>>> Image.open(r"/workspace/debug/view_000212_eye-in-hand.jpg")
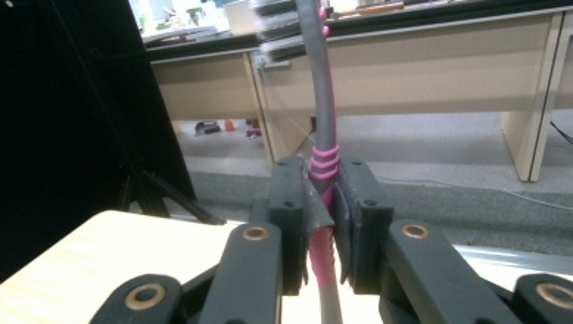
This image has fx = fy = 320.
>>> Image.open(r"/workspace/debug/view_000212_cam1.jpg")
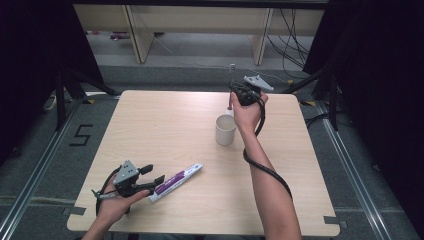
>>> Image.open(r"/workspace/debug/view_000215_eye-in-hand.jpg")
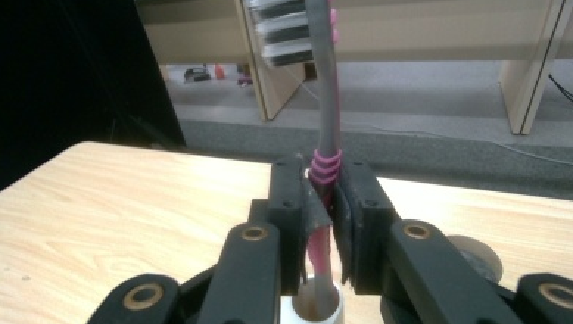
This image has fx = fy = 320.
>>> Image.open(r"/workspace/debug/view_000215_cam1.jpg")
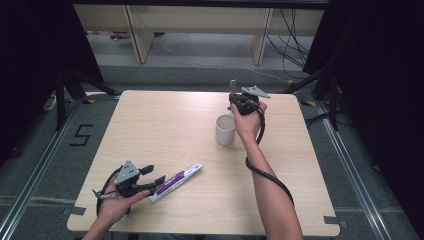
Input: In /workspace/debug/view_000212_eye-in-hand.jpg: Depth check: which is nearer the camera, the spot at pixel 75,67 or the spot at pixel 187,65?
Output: the spot at pixel 75,67
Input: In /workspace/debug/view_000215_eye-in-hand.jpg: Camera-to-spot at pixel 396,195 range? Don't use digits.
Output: thirty-one centimetres
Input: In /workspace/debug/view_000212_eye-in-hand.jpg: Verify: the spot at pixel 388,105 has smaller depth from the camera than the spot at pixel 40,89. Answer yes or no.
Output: no
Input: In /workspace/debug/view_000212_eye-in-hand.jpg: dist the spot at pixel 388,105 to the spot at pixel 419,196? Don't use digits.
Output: forty-two centimetres
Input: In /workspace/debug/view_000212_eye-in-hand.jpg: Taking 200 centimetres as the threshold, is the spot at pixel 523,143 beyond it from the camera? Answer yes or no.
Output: no
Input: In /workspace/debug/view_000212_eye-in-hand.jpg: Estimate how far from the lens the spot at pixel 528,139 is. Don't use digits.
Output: one hundred twenty-five centimetres
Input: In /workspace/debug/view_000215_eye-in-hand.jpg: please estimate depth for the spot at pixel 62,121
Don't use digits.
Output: one hundred twenty centimetres
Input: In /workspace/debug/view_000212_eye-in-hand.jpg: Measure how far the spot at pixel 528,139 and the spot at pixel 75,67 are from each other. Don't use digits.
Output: one hundred seventy-five centimetres
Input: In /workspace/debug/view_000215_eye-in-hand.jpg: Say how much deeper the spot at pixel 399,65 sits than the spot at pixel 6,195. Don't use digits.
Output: one hundred sixty-two centimetres
